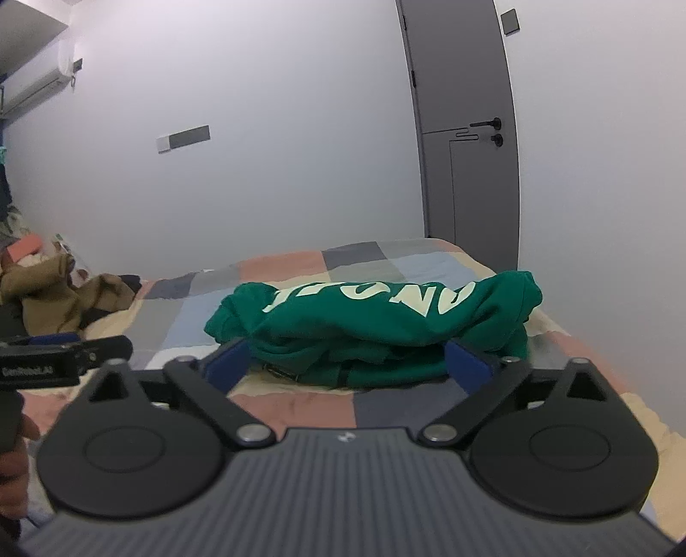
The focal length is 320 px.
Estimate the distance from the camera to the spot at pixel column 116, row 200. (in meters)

1.70 metres

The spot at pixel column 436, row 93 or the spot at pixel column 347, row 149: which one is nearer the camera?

the spot at pixel column 436, row 93

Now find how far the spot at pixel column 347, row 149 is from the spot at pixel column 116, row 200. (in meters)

1.60 metres

